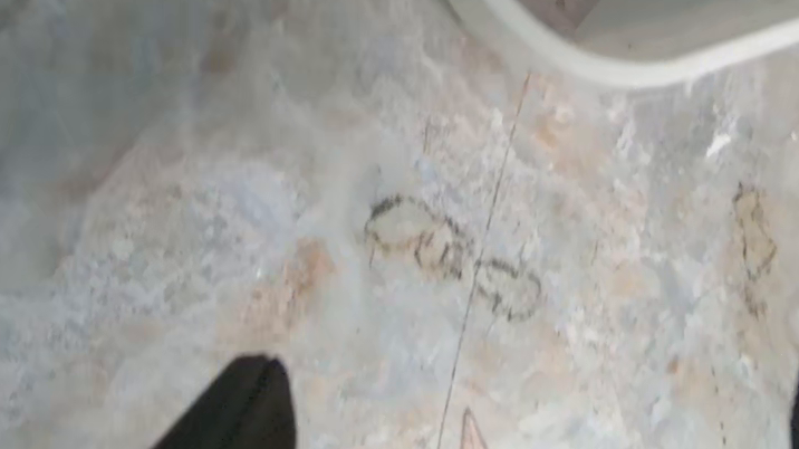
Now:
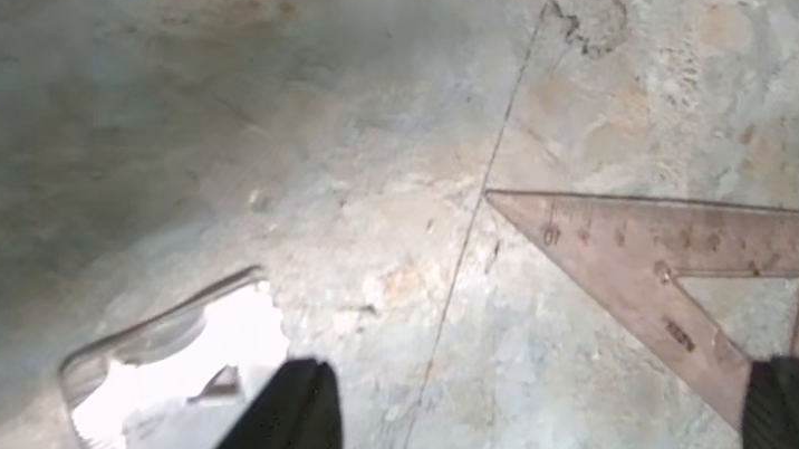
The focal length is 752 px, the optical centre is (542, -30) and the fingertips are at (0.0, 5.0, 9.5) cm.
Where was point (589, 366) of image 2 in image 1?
out of view
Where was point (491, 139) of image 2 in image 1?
[442, 395]
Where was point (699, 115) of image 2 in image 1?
[621, 354]
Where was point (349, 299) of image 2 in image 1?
out of view
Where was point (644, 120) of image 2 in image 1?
[570, 365]
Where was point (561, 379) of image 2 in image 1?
out of view
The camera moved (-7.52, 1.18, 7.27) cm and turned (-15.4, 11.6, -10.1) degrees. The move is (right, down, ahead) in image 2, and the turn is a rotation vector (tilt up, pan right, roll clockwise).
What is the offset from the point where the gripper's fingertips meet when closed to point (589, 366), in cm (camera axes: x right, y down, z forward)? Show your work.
Same point in image 1: out of view, so can't triangulate
Depth ≈ 16.5 cm
Right of the camera ≈ 1.1 cm
Down from the camera ≈ 8.1 cm
From the fingertips = (right, down, depth) - fingertips = (1.1, 8.1, 16.5) - (0.0, 5.0, 9.5) = (1.1, 3.1, 7.0) cm
Is that point where the fingertips would close? no
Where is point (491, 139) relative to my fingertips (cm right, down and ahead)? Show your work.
Same point in image 1: (442, 395)
Lens distortion: small
Corrected for the turn = (442, 395) rotated by (15.4, -11.6, 10.1) degrees = (246, 139)
Parallax in x = 246 - 491 = -245 px
Pixels from centre = 246 - 542 = -296 px
Depth = (focal length × move right - pixels from centre × move ahead) / parallax = (752 × (-7.52) - (-296) × 7.27) / (-245) = (-5655.04 - (-2151.92)) / (-245) = -3503.12 / (-245) = 14.3 cm
Right of the camera ≈ -1.0 cm
Down from the camera ≈ 3.0 cm
From the fingertips = (right, down, depth) - fingertips = (-1.0, 3.0, 14.3) - (0.0, 5.0, 9.5) = (-1.0, -2.0, 4.8) cm
Is that point where the fingertips would close? no
